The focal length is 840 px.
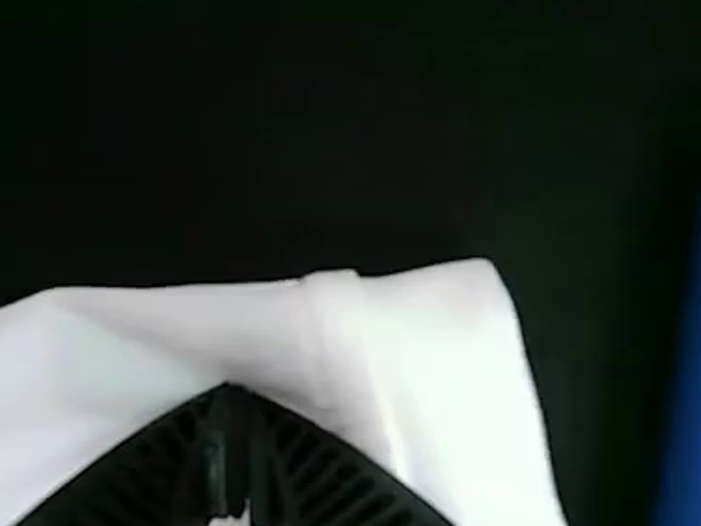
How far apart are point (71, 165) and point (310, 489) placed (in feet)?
0.191

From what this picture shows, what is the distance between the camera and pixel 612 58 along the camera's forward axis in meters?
0.124

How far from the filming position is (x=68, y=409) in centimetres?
11.9

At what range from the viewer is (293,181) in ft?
0.406

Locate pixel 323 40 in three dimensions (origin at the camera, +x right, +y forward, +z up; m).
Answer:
(-0.004, 0.122, 0.032)

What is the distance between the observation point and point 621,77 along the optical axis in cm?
12.5

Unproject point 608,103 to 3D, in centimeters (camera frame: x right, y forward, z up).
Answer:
(3.7, 12.5, 2.3)

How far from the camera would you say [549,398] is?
0.426ft

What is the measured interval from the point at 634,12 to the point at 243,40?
0.181ft

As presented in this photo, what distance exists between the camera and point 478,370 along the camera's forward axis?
0.119 metres

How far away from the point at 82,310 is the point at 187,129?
0.100ft

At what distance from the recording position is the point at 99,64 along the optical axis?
120 mm

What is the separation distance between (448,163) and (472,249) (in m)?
0.013

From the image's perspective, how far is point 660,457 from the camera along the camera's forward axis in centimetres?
13.1

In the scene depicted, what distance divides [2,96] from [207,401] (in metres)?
0.054

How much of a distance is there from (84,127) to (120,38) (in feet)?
0.045

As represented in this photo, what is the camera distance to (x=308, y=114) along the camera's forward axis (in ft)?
0.403

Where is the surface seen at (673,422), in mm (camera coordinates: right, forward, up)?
(45, 123, -22)
